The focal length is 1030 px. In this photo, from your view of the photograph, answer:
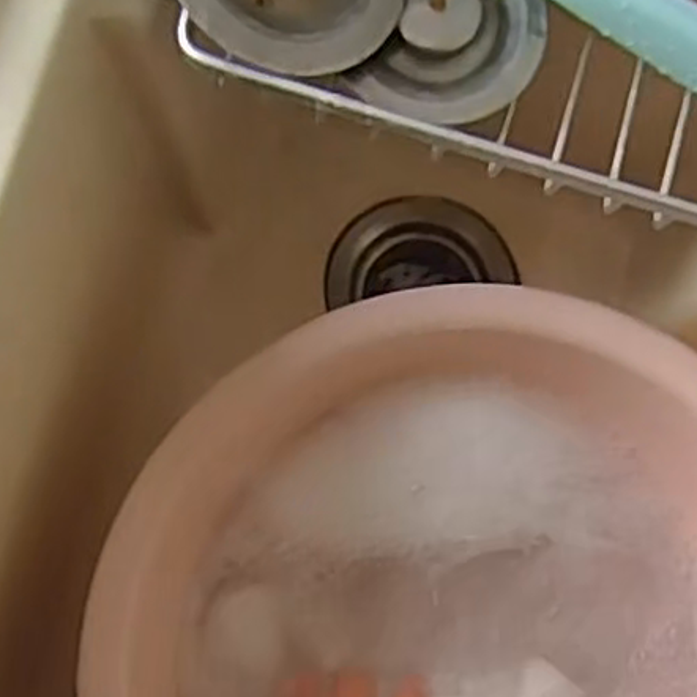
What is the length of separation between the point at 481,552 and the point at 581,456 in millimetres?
73

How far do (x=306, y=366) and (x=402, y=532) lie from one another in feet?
0.364

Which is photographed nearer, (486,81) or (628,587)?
(486,81)

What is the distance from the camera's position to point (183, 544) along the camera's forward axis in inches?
18.64

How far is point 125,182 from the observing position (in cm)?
46.6

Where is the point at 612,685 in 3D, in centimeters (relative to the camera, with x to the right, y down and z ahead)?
(14.1, 18.0, 52.4)

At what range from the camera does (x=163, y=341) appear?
1.878ft

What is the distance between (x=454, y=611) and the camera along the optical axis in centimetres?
52.1

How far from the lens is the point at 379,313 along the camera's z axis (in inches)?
17.98

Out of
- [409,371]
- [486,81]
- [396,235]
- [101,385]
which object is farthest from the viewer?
[396,235]

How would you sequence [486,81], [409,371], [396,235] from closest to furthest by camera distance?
[486,81] → [409,371] → [396,235]

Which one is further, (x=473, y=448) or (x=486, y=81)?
(x=473, y=448)

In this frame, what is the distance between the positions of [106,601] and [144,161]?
19.6 cm

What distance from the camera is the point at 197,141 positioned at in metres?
0.504

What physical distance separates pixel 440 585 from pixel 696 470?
0.148 metres

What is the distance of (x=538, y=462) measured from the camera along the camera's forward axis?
0.510m

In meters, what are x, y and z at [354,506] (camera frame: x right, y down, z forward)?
(0.003, 0.080, 0.508)

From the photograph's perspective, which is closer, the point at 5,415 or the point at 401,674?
the point at 5,415

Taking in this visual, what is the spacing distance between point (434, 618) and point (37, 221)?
0.277 m

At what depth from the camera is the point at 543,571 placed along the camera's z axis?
1.745 ft

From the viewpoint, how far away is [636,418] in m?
0.526

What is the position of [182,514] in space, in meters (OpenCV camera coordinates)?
(-0.073, 0.075, 0.458)
